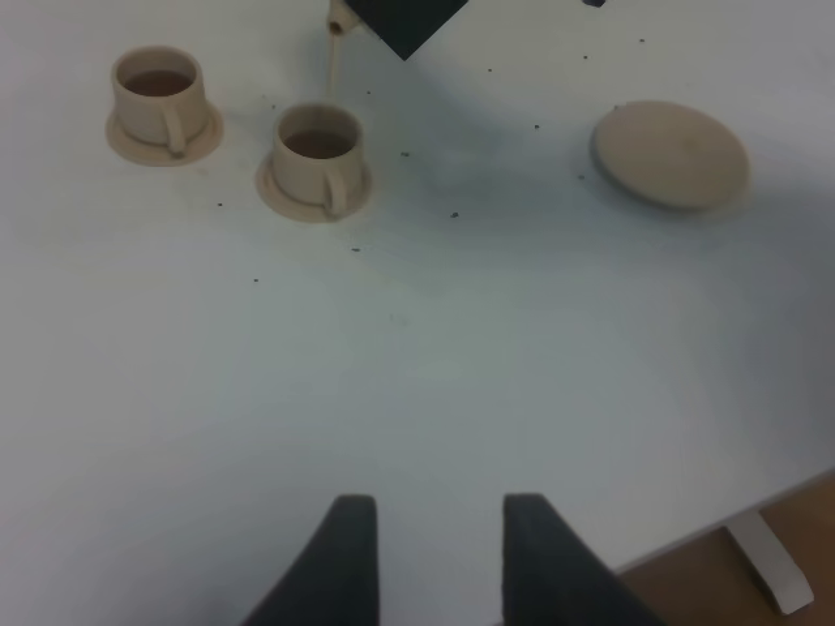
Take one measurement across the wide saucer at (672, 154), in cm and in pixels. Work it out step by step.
Actual size: about 10.9 cm
Opposite edges: (593, 130), (749, 182)
Size in the image = sqrt((749 - 593)^2 + (182 - 130)^2) = 164 px
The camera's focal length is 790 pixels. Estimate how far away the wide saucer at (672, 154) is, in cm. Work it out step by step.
Depth = focal length * actual size / size in the image = 790 * 10.9 / 164 = 52.5 cm
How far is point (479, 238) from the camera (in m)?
0.48
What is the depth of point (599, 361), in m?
0.43
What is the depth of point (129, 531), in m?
0.34
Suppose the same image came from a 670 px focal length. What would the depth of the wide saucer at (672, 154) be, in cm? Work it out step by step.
Depth = focal length * actual size / size in the image = 670 * 10.9 / 164 = 44.5 cm
